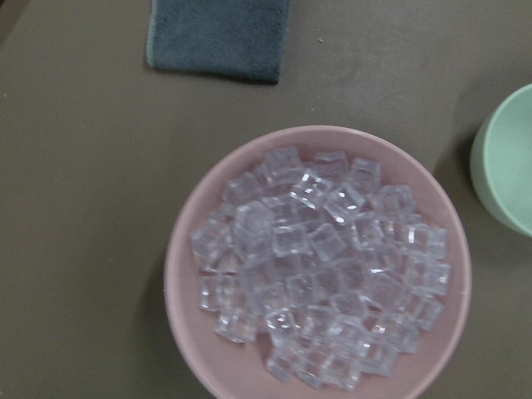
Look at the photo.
the pink bowl at [231, 370] distance to camera:
0.27 m
Euclidean distance the pale green bowl at [501, 153] to the pink bowl at [231, 370]:
0.31 m
